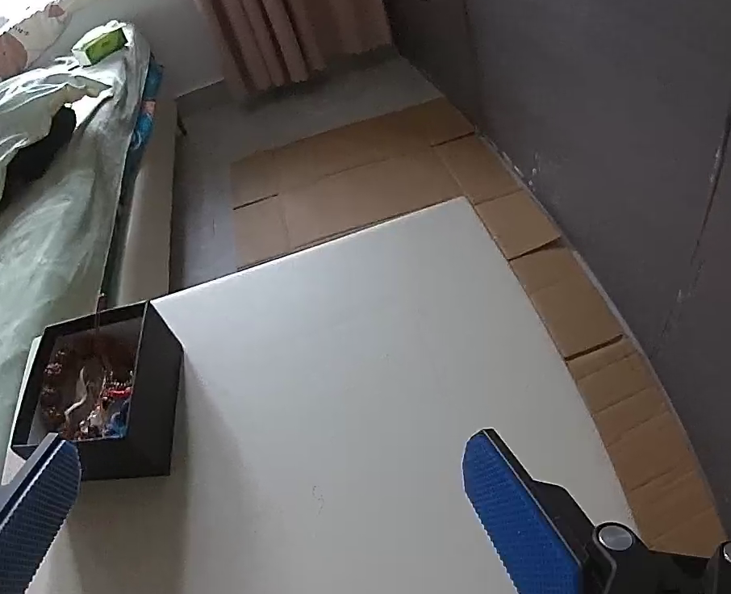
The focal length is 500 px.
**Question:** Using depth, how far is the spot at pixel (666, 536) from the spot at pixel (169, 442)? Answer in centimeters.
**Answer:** About 69.5 centimetres.

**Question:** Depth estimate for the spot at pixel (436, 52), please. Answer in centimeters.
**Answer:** Depth: 133.9 centimetres.

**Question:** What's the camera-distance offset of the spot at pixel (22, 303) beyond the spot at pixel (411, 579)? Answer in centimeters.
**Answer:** That's about 24.6 centimetres.

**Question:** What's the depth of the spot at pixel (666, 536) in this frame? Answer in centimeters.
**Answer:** 57.5 centimetres, roughly.

